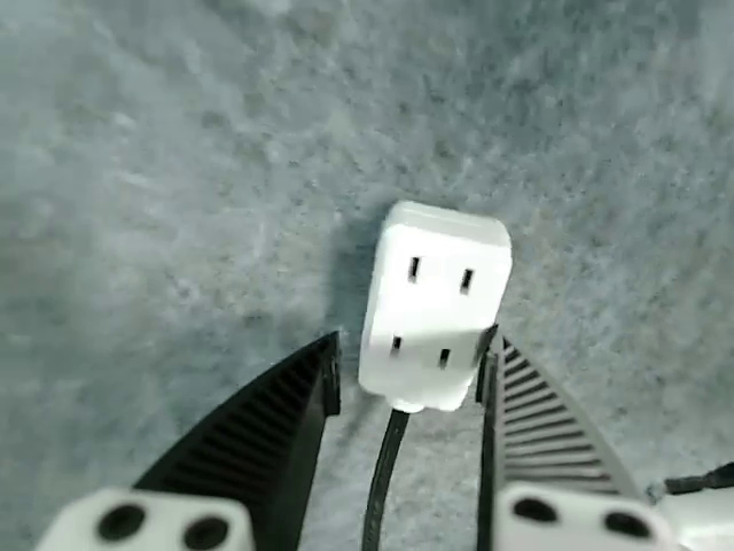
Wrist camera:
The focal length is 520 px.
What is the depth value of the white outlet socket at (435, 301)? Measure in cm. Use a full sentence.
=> The distance from the camera to the white outlet socket at (435, 301) is 12.0 cm.
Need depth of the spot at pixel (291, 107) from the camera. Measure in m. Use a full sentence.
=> The spot at pixel (291, 107) lies at roughly 0.113 m from the camera.
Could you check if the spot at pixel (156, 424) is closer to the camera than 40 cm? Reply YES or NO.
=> YES.
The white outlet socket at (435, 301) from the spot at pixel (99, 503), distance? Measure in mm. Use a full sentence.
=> A string stretched from the white outlet socket at (435, 301) to the spot at pixel (99, 503) would measure 76 mm.
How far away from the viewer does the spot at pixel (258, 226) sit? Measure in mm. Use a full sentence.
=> In this image, the depth of the spot at pixel (258, 226) is roughly 127 mm.
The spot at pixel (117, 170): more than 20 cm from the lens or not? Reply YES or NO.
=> NO.
